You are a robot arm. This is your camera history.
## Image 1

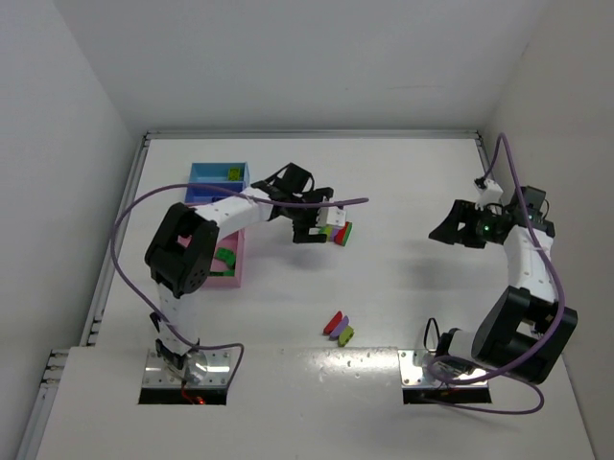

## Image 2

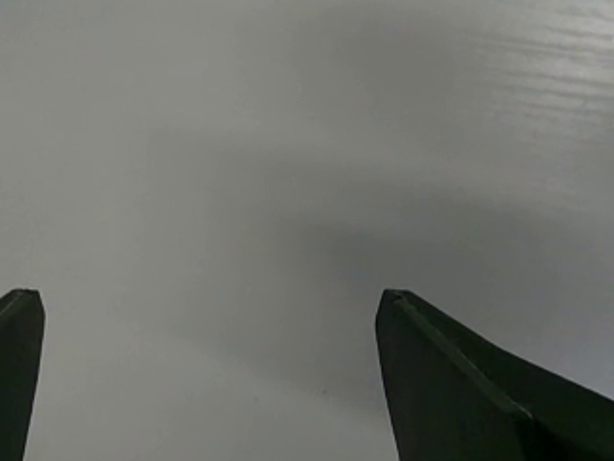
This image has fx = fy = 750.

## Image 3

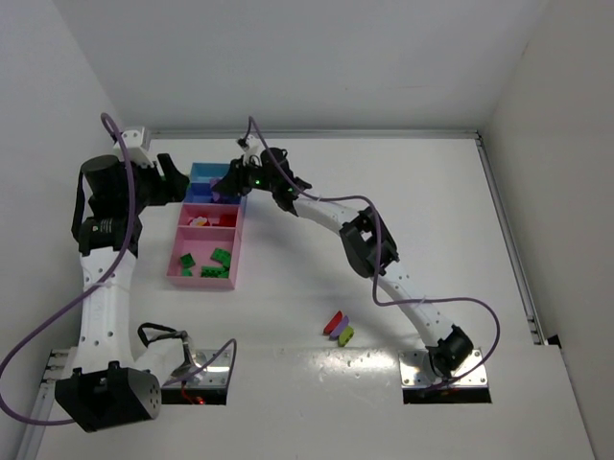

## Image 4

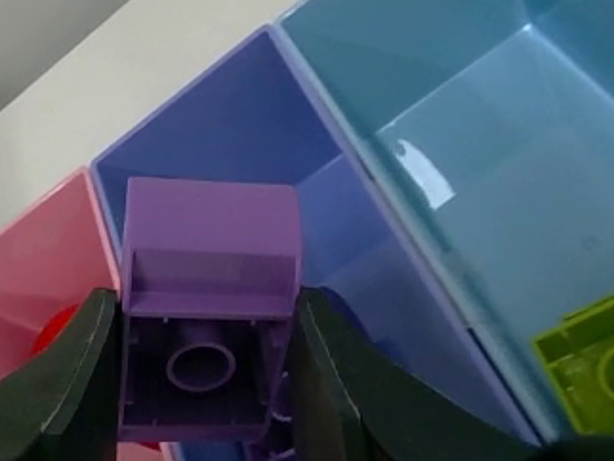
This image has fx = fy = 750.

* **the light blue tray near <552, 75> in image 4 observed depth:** 10.0 inches
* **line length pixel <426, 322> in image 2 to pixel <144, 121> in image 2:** 8.6 inches
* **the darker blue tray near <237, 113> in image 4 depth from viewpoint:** 9.5 inches
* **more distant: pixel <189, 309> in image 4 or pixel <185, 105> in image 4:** pixel <185, 105> in image 4
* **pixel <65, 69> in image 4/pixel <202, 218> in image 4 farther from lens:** pixel <65, 69> in image 4
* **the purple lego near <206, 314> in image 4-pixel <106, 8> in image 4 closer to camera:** the purple lego near <206, 314> in image 4
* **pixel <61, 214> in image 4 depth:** 9.5 inches
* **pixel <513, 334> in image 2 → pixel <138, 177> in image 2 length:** 6.4 inches
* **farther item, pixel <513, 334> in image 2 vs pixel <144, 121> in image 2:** pixel <144, 121> in image 2
